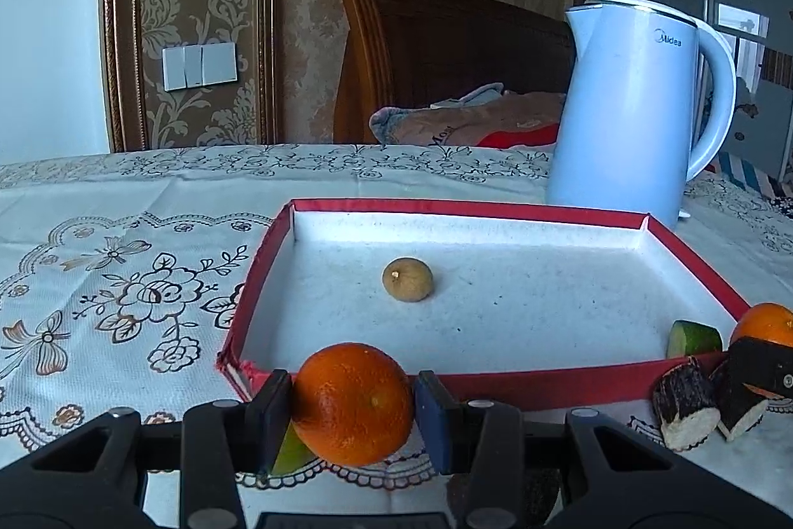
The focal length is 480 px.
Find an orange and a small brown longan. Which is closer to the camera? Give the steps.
Orange: pixel (353, 402), depth ≈ 14.0 cm
Small brown longan: pixel (408, 278), depth ≈ 29.5 cm
Depths: 14.0 < 29.5
Answer: orange
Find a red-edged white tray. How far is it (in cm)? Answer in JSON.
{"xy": [549, 385], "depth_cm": 20.6}
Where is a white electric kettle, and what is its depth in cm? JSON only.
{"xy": [636, 110], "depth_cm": 36.8}
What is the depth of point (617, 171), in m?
0.395
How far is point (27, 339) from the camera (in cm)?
25.4
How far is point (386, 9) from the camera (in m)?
1.194
